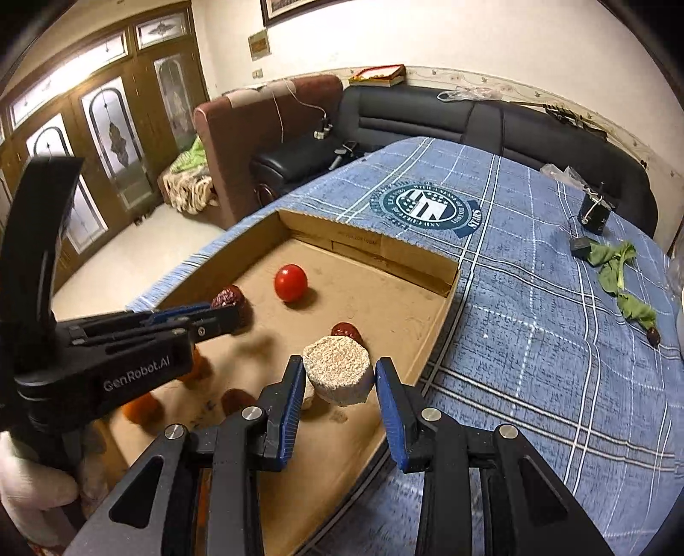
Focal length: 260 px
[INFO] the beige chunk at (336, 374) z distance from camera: 11.1 cm.
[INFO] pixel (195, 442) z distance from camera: 6.4 cm.
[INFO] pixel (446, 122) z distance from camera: 96.8 cm.
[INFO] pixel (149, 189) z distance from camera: 232.8 cm.
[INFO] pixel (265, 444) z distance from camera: 6.7 cm.
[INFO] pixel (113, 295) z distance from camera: 146.9 cm.
